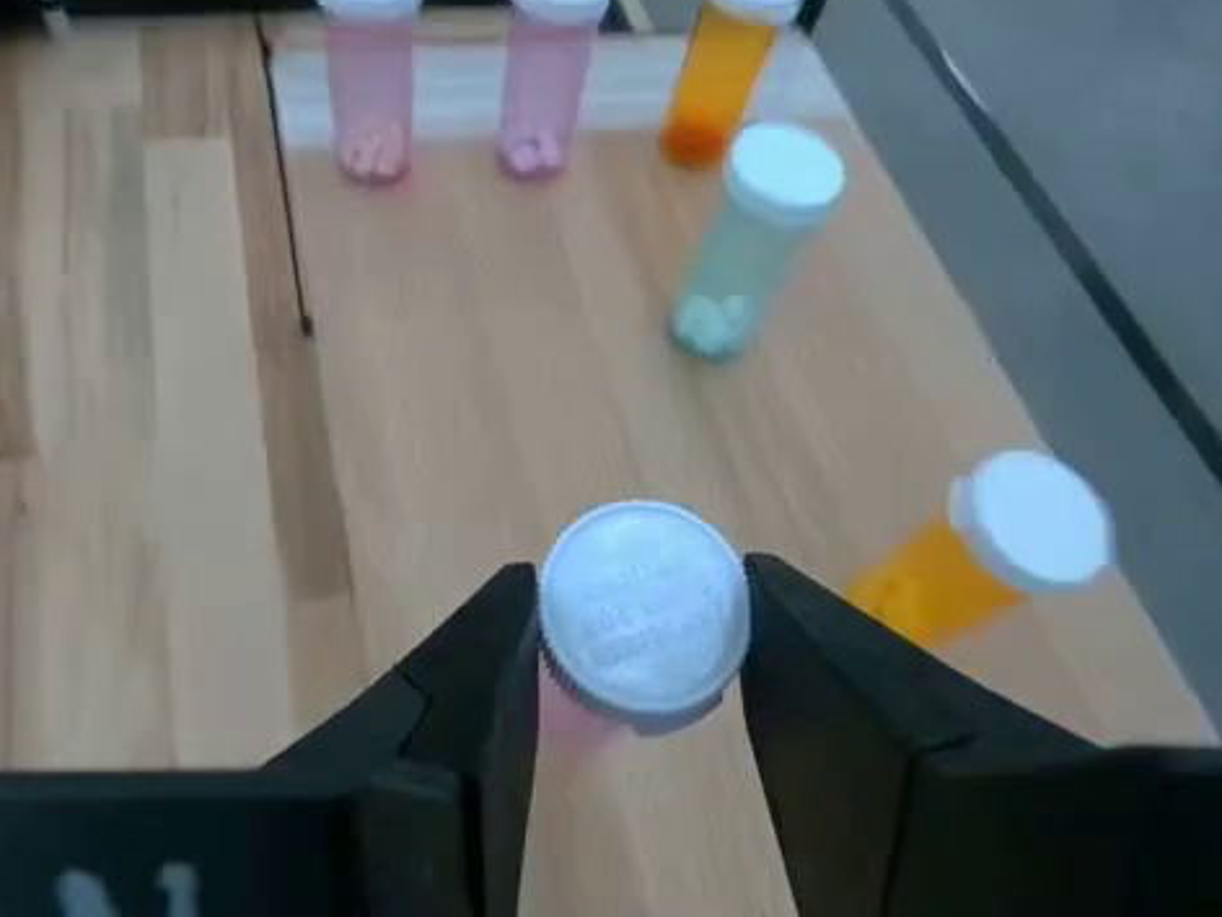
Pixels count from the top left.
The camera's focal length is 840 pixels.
camera-frame move from the orange bottle at (x=695, y=151) to the white cap at (x=643, y=610): 3.6 centimetres left, 11.6 centimetres down and 17.0 centimetres back
For the bluish white-capped bottle at (x=785, y=174) versus the white cap at (x=643, y=610) in the camera frame, the vertical direction is up.
the white cap at (x=643, y=610) is the destination; in depth from the camera, the bluish white-capped bottle at (x=785, y=174) goes closer
